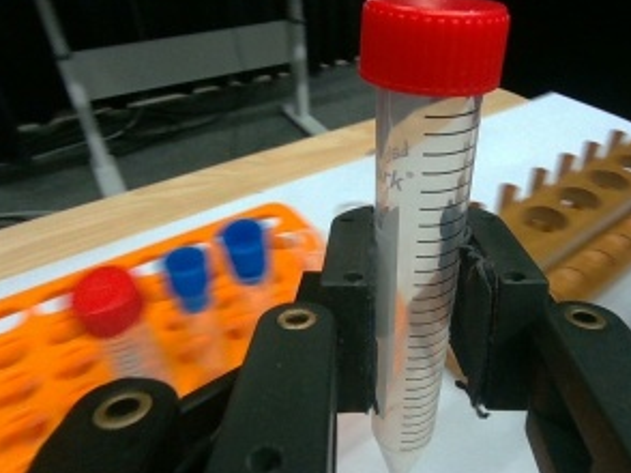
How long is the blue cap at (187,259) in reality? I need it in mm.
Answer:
22 millimetres or so.
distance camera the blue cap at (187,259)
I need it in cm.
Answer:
Around 15.4 centimetres.
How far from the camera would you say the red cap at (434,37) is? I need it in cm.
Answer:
Its depth is about 6.3 centimetres.
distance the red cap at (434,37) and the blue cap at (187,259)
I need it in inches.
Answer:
I'd say 4.7 inches.
